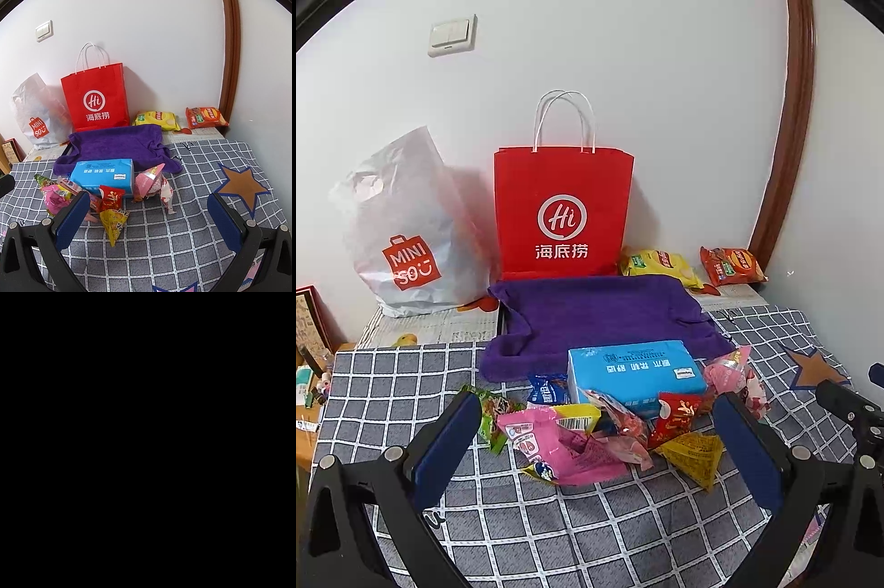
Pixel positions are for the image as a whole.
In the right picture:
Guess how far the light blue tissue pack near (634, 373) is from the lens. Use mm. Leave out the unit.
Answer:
303
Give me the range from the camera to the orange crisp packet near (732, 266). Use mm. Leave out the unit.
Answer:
650
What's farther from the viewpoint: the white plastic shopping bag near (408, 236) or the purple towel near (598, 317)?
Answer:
purple towel
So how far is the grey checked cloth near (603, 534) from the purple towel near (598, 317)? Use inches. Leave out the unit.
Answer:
13.7
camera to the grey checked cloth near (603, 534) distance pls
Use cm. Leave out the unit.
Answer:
18.7
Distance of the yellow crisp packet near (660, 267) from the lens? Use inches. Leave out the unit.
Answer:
23.2
